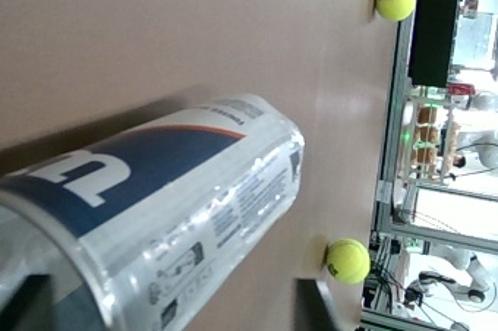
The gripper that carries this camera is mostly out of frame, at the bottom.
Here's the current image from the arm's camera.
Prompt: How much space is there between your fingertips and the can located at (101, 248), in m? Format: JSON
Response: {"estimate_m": 0.034}

